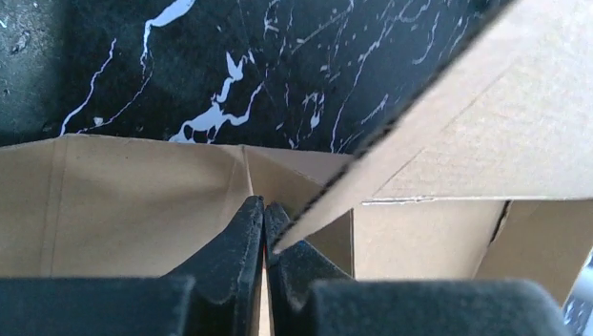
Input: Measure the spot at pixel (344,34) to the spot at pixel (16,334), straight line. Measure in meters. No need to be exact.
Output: 0.22 m
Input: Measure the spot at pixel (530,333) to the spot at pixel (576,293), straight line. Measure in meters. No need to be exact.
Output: 0.38 m
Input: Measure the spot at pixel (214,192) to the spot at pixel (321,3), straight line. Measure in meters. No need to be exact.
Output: 0.11 m
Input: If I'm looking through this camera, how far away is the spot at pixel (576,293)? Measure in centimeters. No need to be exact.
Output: 34 cm
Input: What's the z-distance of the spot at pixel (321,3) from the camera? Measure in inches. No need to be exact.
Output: 8 in
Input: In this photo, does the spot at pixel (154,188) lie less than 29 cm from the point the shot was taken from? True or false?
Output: true
